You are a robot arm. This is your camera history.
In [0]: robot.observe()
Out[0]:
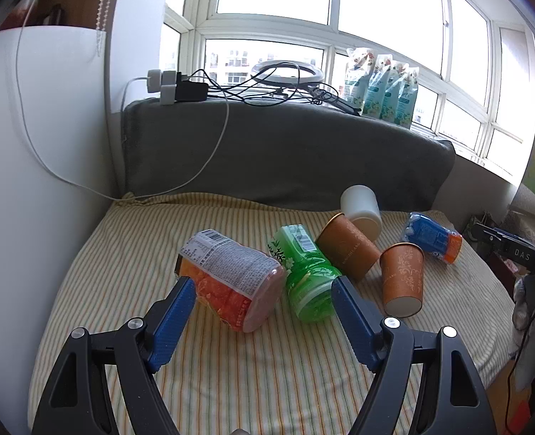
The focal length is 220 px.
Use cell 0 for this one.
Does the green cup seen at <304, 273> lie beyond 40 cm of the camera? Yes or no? no
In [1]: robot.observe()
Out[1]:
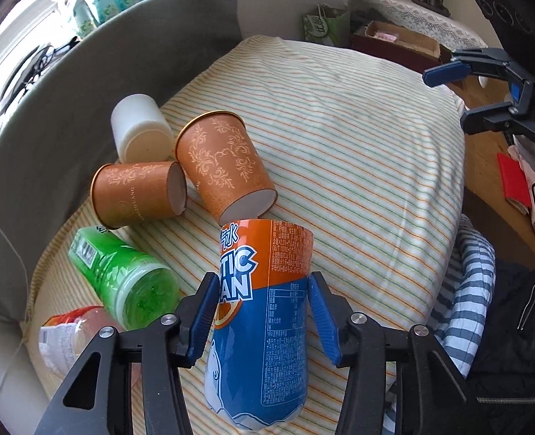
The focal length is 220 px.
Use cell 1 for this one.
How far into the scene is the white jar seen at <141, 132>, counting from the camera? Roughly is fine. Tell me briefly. About 19 cm from the camera.
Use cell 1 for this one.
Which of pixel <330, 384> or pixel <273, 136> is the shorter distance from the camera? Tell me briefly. Pixel <330, 384>, it seems.
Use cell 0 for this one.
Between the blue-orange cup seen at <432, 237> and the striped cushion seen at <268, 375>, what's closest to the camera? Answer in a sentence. The striped cushion is closer to the camera.
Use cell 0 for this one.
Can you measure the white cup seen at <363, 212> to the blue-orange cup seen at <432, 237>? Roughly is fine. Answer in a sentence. I get 15 cm.
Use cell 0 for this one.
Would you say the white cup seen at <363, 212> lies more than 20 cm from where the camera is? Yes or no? yes
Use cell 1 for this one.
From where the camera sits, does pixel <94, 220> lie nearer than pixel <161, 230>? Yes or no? no
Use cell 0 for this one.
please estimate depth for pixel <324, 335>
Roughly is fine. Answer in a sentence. It's roughly 21 cm from the lens.
